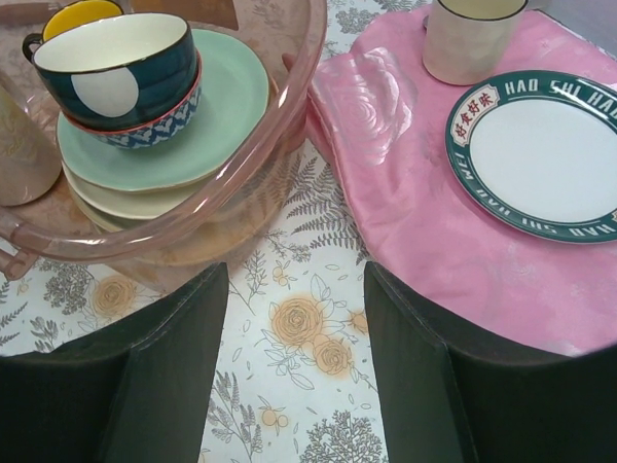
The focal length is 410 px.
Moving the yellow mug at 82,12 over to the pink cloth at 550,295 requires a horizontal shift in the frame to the right.
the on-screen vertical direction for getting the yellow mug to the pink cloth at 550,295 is down
